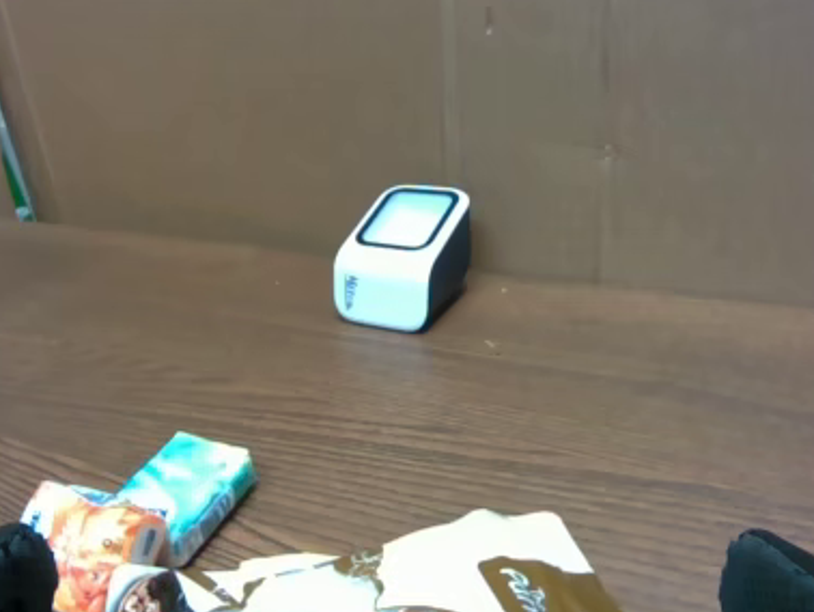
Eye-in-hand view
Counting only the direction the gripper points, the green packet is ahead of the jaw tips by 22.8 centimetres.
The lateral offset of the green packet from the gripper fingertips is 11.0 centimetres to the left.
